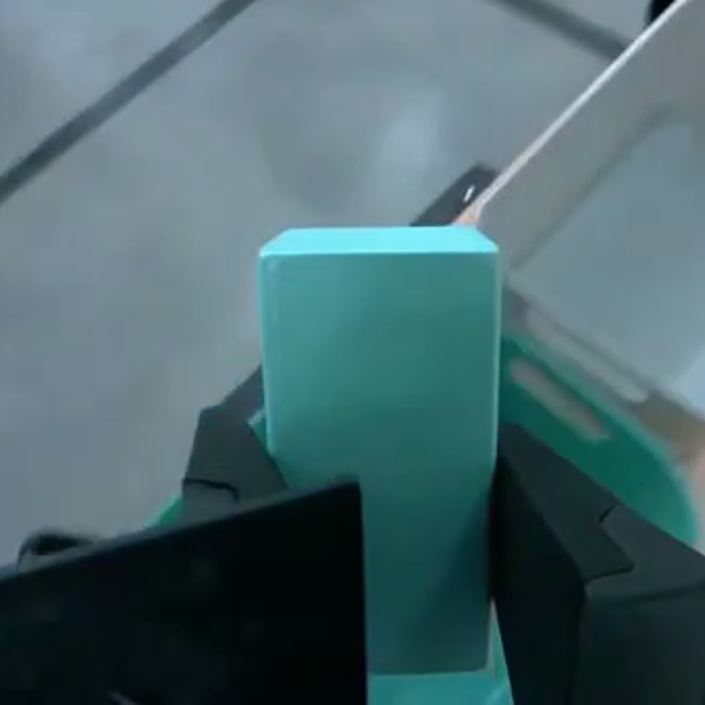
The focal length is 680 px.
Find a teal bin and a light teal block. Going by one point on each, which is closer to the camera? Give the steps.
Teal bin: at (589, 433), depth ~ 26.0 cm
Light teal block: at (377, 296), depth ~ 8.0 cm
Compare the depths: 8.0 < 26.0
Closer to the camera: light teal block
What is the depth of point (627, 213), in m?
0.36
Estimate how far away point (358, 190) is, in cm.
150.3
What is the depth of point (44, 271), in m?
1.49
